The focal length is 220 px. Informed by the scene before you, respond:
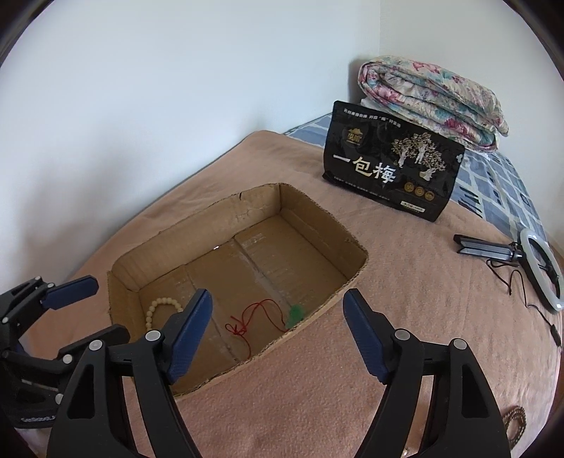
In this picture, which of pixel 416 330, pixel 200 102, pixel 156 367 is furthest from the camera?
pixel 200 102

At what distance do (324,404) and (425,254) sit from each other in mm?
250

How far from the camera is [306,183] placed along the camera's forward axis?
390 mm

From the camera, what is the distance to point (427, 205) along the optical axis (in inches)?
11.83

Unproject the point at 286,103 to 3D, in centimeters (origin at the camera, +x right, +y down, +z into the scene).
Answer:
(2.8, -38.9, 56.1)

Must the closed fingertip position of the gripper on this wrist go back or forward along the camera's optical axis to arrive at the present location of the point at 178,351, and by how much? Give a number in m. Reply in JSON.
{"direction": "back", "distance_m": 0.062}

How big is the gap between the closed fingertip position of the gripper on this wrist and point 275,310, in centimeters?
10.8

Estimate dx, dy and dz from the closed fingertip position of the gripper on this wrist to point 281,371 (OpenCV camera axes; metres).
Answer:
(0.003, 0.101, 0.057)

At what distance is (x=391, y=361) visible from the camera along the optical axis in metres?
0.059

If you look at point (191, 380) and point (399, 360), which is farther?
point (191, 380)

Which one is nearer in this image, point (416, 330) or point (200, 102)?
point (416, 330)

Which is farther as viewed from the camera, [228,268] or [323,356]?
[228,268]

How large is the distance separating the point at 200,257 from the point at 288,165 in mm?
264

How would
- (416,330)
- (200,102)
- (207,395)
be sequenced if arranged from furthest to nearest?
(200,102) → (416,330) → (207,395)

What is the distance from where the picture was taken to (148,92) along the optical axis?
0.266 meters

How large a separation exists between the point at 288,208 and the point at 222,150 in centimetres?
27.1

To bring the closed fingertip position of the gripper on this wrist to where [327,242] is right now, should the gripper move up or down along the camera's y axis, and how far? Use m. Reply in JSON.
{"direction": "up", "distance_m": 0.026}

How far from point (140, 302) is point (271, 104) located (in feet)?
1.810

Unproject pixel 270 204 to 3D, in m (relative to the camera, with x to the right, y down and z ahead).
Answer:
(-0.009, -0.043, 0.307)

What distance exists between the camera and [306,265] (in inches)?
10.44

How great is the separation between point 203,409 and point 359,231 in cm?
30.7

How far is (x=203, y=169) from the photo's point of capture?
16.99 inches

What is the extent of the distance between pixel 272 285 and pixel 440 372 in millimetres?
209

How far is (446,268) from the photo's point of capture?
0.829 ft

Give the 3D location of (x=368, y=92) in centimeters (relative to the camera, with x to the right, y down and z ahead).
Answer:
(40.5, -63.4, 75.6)

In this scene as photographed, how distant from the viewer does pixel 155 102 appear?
11.29 inches

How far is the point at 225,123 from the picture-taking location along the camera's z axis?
44.1 cm
